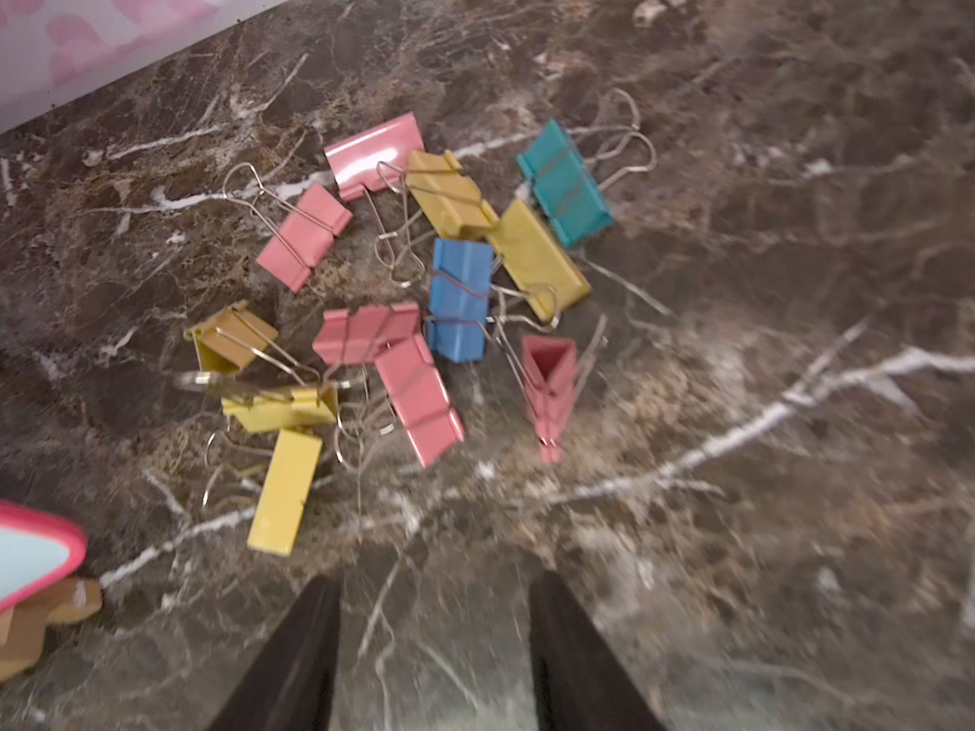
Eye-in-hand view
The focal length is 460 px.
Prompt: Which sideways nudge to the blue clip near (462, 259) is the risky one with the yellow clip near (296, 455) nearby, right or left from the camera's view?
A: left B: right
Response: A

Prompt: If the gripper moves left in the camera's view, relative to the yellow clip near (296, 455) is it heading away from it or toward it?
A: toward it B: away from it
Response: A

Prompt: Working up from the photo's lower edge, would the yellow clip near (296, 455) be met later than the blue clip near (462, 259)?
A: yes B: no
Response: B

